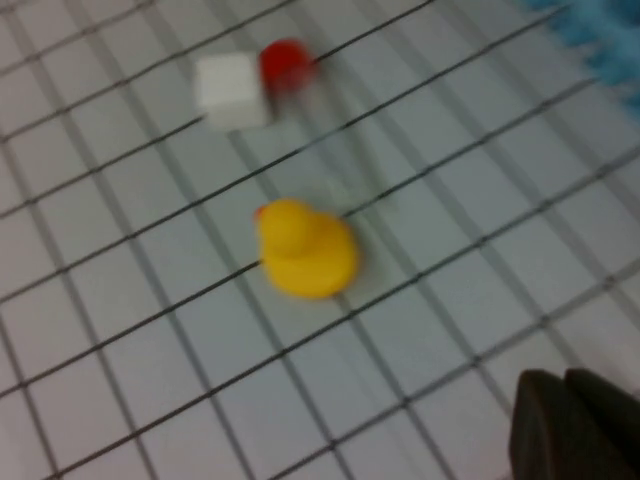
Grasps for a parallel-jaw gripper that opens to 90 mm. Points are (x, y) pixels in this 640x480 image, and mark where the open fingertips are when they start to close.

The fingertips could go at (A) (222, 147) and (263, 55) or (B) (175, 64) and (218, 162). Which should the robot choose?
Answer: A

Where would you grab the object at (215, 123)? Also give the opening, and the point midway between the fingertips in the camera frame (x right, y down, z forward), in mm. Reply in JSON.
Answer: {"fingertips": [[186, 102], [285, 93]], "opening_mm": 61, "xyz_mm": [-47, -92, 372]}

